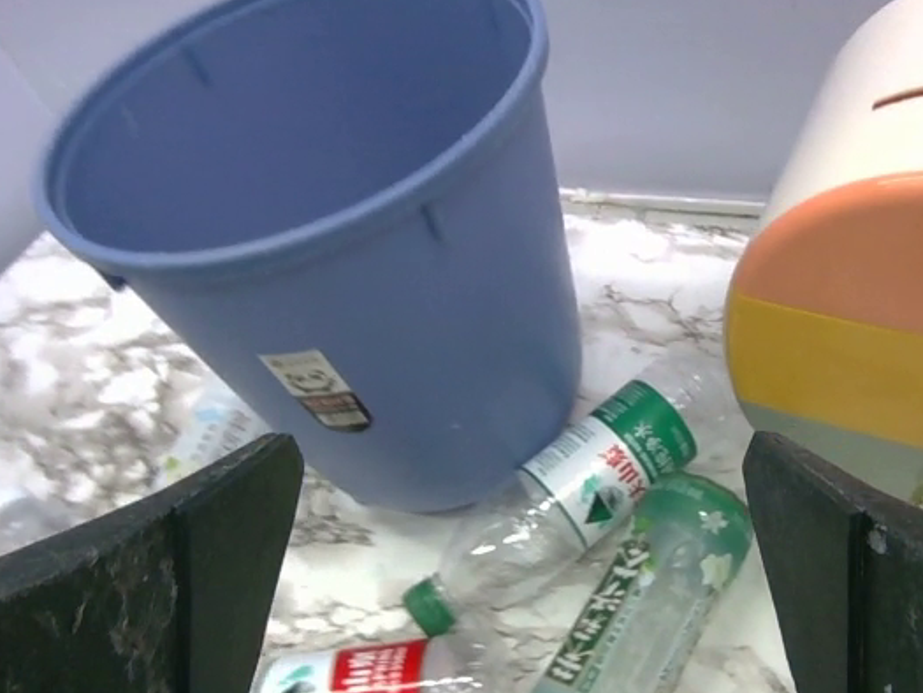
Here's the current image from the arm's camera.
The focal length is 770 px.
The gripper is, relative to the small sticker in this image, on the right.
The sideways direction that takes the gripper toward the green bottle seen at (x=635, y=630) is right.
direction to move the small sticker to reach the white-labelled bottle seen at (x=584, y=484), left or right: right
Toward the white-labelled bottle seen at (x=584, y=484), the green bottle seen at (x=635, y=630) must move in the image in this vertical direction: up.
